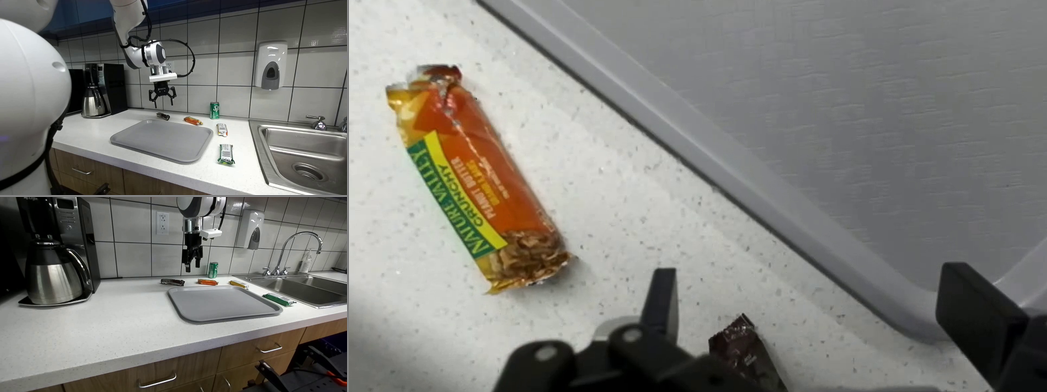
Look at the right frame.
Query: How far does the orange granola bar at (479, 182) extend at its longest? A rough figure will do.
Result: around 12 cm
Query: Any idea how wide the orange granola bar at (479, 182) is? A rough figure will do.
Result: around 4 cm
Query: How far apart, point to point, are the brown bar at (746, 355) and the orange granola bar at (479, 182)? A rough figure will do.
Result: around 16 cm
